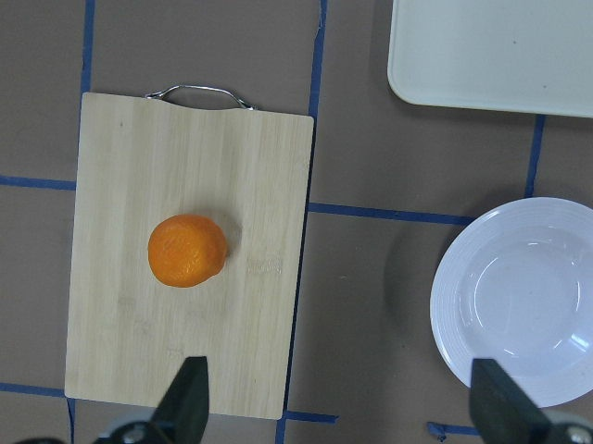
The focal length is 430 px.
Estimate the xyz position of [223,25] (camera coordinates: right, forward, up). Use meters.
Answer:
(-0.080, 0.448, 0.205)

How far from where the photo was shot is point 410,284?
47.6cm

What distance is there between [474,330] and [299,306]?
0.632ft

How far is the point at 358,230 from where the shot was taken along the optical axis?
1.539ft

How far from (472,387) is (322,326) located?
0.340 m

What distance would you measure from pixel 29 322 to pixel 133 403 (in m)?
0.150

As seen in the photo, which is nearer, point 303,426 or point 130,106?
point 130,106

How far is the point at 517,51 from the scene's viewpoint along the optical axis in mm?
447

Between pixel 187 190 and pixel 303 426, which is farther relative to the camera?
pixel 303 426

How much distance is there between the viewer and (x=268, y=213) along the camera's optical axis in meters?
0.461

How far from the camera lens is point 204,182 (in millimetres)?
458

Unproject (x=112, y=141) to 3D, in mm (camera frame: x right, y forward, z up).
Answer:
(-200, 455, 85)

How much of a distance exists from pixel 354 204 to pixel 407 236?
0.223 ft

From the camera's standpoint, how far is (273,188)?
1.503 ft

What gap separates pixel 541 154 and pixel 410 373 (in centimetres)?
28.0

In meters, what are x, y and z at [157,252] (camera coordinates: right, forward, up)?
(-0.136, 0.408, -0.030)

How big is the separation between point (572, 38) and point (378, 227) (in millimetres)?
282

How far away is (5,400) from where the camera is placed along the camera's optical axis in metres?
0.491

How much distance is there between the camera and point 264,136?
1.487 feet

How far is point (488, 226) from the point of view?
43.9cm
